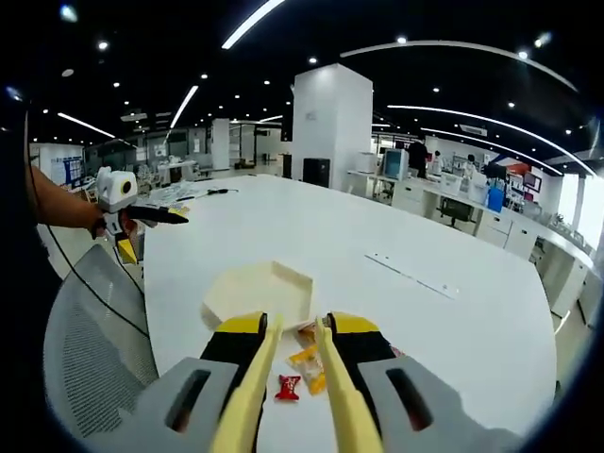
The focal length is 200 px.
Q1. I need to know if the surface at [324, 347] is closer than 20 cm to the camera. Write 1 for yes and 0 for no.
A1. 1

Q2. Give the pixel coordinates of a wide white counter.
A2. [453, 236]

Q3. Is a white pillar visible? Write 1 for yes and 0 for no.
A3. 1

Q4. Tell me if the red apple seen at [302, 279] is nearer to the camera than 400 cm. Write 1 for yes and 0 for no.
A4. Not in this picture.

